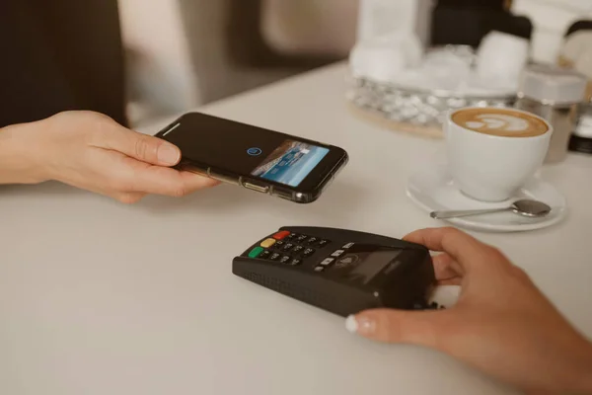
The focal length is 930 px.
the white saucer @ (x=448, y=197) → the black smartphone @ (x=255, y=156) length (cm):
19
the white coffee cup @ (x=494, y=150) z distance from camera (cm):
82
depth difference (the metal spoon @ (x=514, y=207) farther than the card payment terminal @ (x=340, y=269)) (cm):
13
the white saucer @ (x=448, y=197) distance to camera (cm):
87
